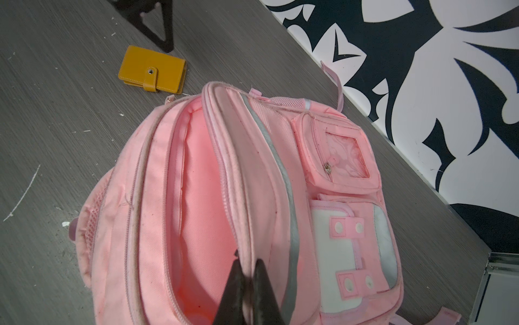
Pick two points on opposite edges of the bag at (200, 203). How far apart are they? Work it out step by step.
Real size ~ 40.3 cm
Edge pixels: (85, 203), (384, 203)
Apparent size = 384 - 85 = 299 px
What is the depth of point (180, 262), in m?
0.116
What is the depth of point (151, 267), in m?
0.108
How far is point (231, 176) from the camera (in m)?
0.105
